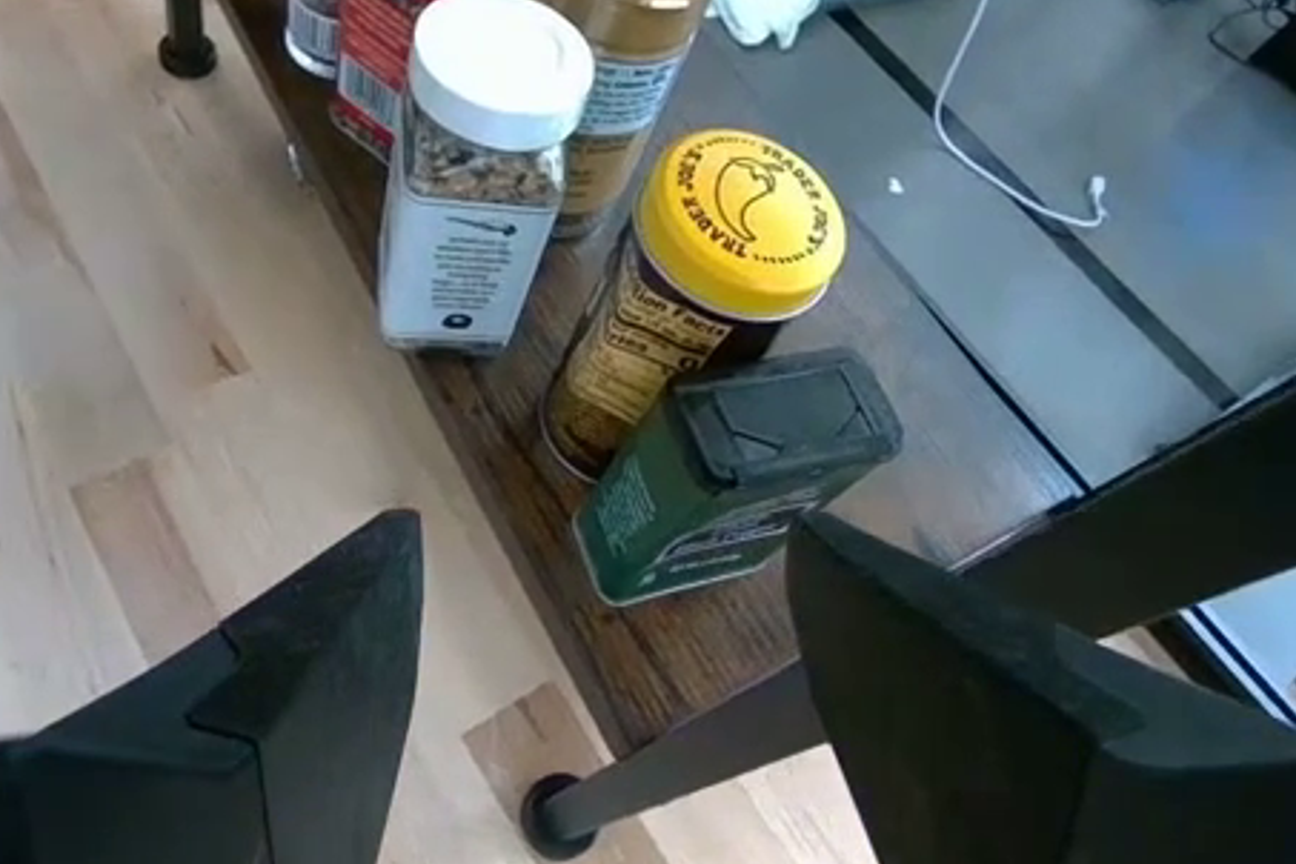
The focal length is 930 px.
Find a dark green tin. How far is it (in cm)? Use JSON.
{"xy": [733, 470], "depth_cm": 20.7}
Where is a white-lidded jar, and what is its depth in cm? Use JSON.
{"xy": [484, 158], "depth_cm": 22.7}
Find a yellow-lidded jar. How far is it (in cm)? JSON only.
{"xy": [713, 276], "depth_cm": 20.7}
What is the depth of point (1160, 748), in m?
0.056
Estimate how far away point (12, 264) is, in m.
0.410
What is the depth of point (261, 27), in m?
0.361
